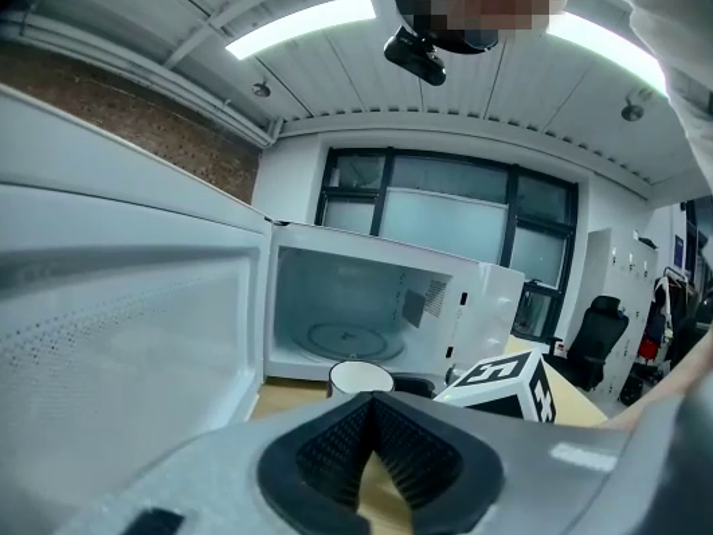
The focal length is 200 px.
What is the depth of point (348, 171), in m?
2.81
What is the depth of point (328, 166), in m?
2.82
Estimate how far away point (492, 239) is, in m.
2.32
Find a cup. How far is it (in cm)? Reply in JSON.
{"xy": [361, 378], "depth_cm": 22.3}
